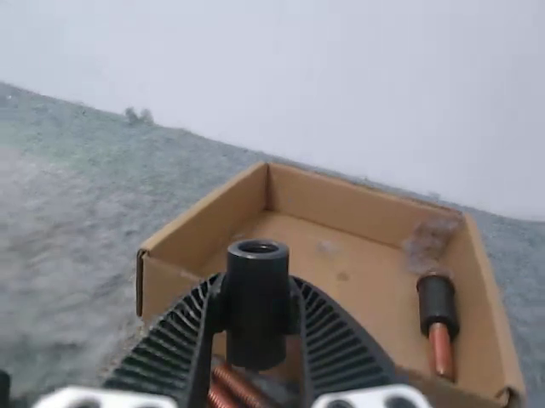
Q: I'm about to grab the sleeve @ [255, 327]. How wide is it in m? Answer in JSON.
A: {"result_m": 0.02}
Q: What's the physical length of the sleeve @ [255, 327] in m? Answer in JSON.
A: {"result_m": 0.04}
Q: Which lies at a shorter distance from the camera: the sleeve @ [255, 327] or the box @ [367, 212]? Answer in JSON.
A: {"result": "sleeve"}
